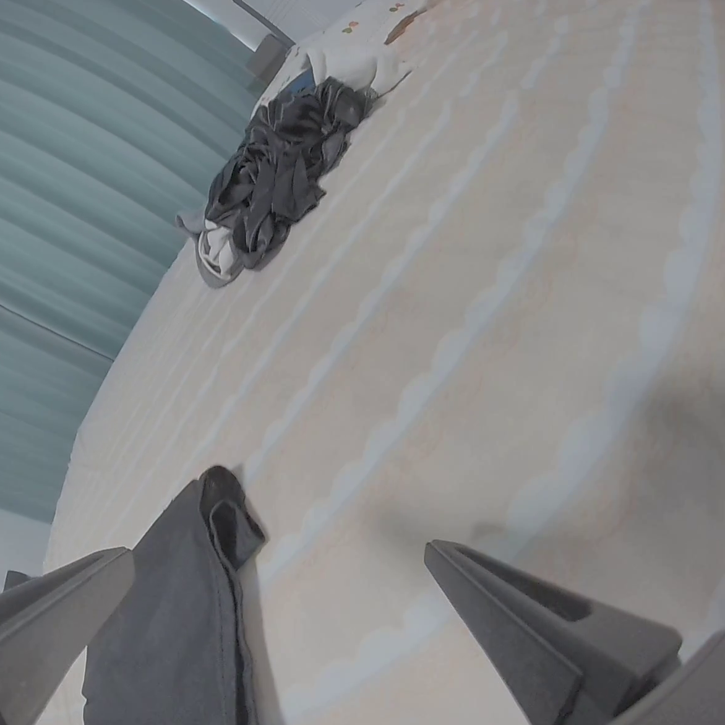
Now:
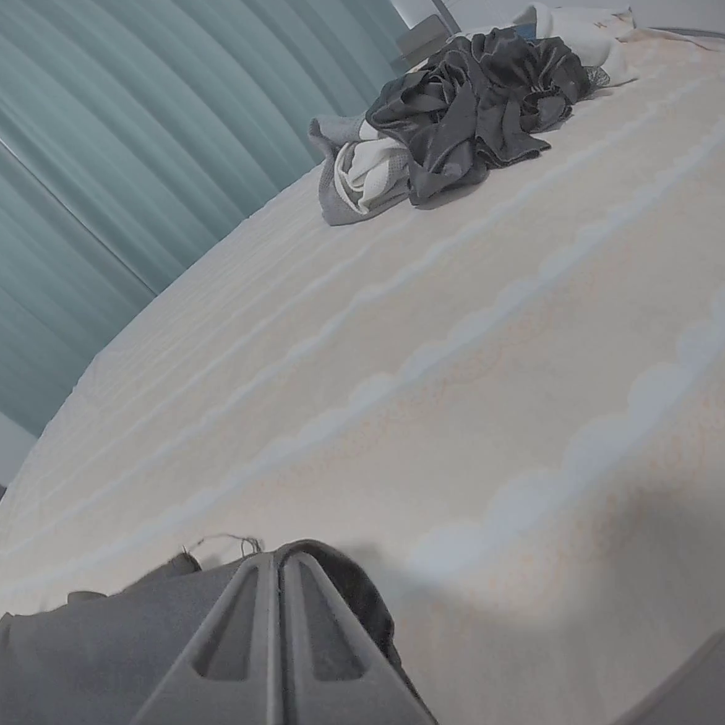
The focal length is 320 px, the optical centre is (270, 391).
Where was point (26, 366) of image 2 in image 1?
[17, 461]
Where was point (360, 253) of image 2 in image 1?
[226, 314]
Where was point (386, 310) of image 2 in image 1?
[235, 357]
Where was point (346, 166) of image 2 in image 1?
[206, 249]
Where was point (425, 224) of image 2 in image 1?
[256, 285]
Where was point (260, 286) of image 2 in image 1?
[180, 347]
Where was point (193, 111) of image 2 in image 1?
[89, 190]
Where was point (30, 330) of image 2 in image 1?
[10, 427]
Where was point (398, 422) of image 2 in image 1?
[238, 418]
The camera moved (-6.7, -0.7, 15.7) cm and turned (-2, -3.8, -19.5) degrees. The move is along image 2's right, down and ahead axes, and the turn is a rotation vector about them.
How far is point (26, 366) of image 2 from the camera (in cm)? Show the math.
Same point in image 1: (17, 461)
Lens distortion: too large to triangulate
Estimated depth ≈ 176.8 cm
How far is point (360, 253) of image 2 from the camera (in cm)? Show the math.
Same point in image 1: (226, 314)
Lens distortion: too large to triangulate
Estimated depth ≈ 25.5 cm
